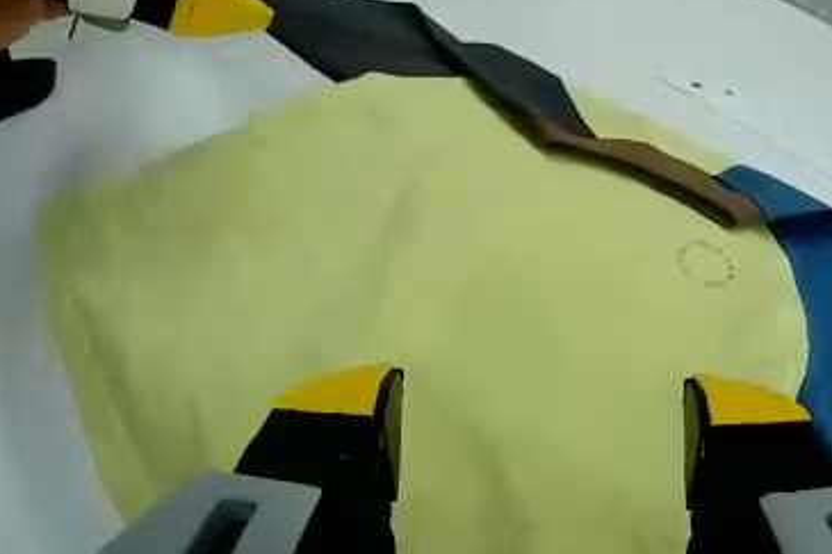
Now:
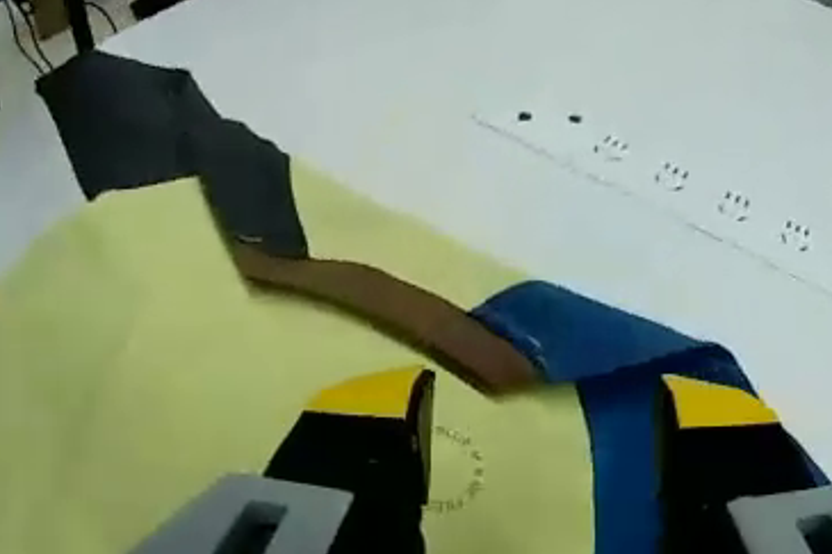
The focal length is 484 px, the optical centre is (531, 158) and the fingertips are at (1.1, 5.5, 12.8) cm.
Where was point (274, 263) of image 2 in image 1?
[570, 137]
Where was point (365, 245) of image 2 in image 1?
[638, 133]
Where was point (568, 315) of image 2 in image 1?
[768, 185]
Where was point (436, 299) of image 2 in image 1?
[692, 167]
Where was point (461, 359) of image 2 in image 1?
[716, 202]
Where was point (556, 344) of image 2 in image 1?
[767, 198]
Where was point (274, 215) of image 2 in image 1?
[561, 109]
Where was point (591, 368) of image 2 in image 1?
[787, 212]
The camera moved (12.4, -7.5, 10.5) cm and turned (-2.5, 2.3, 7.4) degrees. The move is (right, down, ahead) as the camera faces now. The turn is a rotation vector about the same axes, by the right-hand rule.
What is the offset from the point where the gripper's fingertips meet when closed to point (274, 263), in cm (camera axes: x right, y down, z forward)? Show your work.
Same point in image 1: (570, 137)
Lens distortion: too large to triangulate
Depth ≈ 18.9 cm
Right of the camera ≈ -11.4 cm
Down from the camera ≈ 4.6 cm
From the fingertips = (right, down, depth) - fingertips = (-11.4, 4.6, 18.9) - (1.1, 5.5, 12.8) = (-12.5, -0.9, 6.1) cm
Between the fingers? no
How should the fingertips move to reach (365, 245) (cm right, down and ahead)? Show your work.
Same point in image 1: (638, 133)
Lens distortion: small
With the camera's turn undone = (638, 133) rotated by (2.5, -2.3, -7.4) degrees = (613, 100)
Shift in x = 613 - 365 = 248 px
Pixels from centre = 613 - 531 = 82 px
Depth = (focal length * move right - pixels from centre * move ahead) / shift = (484 * 12.4 - 82 * 10.5) / 248 = (6001.6 - 861) / 248 = 5140.6 / 248 = 20.7 cm
Right of the camera ≈ -7.5 cm
Down from the camera ≈ 3.9 cm
From the fingertips = (right, down, depth) - fingertips = (-7.5, 3.9, 20.7) - (1.1, 5.5, 12.8) = (-8.6, -1.6, 7.9) cm
Between the fingers? no
